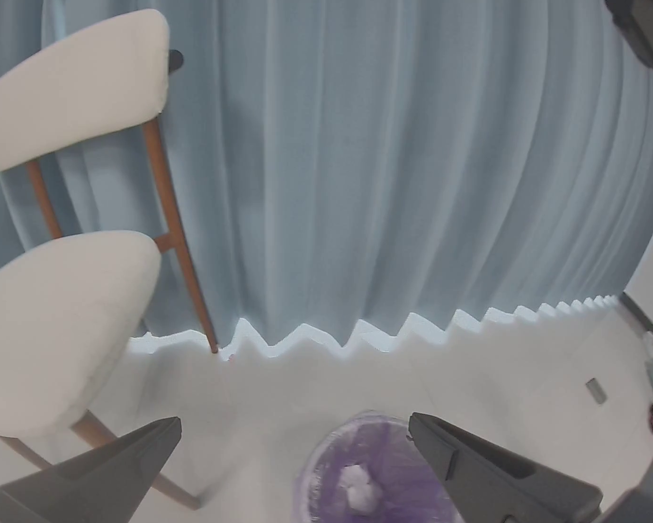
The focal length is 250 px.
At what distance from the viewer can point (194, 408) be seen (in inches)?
19.20

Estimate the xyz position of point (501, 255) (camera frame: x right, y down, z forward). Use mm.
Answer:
(585, -36, 745)

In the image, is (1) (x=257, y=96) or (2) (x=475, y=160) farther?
(2) (x=475, y=160)

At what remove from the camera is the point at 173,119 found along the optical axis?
337 millimetres

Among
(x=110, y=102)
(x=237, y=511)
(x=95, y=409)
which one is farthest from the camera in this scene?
(x=95, y=409)

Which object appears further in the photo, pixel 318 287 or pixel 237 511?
pixel 318 287

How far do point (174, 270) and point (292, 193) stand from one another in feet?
1.135

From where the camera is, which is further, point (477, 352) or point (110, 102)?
point (477, 352)

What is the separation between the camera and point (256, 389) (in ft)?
1.869

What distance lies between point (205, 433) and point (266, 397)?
7.04 inches

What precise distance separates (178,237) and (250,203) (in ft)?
0.534

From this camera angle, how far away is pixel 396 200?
0.595 meters

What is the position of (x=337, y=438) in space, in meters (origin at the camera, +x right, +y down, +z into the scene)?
(0.022, 0.244, 0.289)

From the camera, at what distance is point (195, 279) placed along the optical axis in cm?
49.6

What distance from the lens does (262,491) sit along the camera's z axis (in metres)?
0.355

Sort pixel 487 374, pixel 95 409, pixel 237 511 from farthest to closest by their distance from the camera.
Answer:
pixel 487 374
pixel 95 409
pixel 237 511

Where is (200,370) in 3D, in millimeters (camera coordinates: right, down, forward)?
(-353, 302, 584)

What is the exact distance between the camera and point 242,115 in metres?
0.409

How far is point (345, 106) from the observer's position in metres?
0.438

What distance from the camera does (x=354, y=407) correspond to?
0.563 m

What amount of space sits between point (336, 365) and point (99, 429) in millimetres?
608

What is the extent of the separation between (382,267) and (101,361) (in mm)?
649

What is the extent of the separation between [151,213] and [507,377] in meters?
1.131
